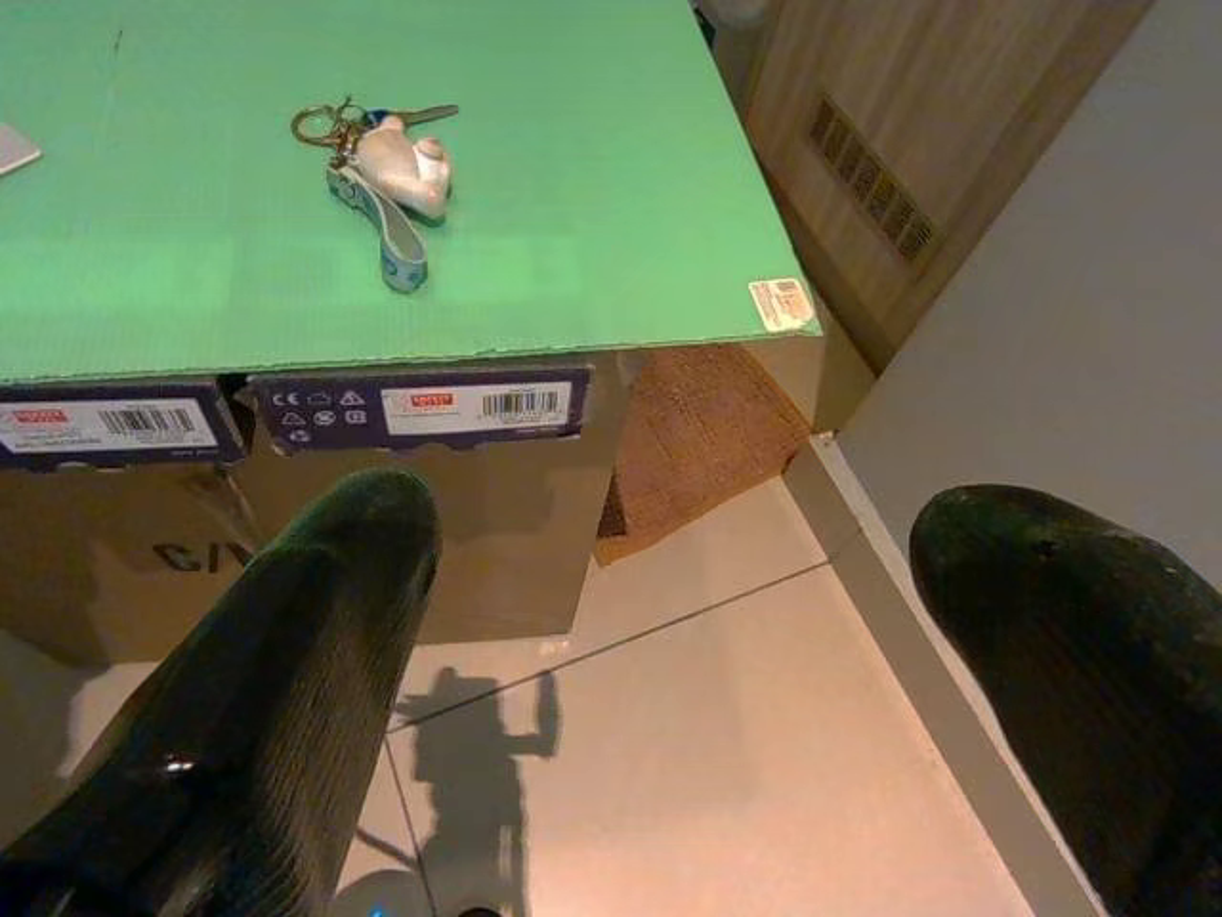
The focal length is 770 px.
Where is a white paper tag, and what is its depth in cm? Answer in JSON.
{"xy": [516, 405], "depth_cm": 31.6}
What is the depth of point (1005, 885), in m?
0.73
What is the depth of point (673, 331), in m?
0.31
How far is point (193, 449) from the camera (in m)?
0.30
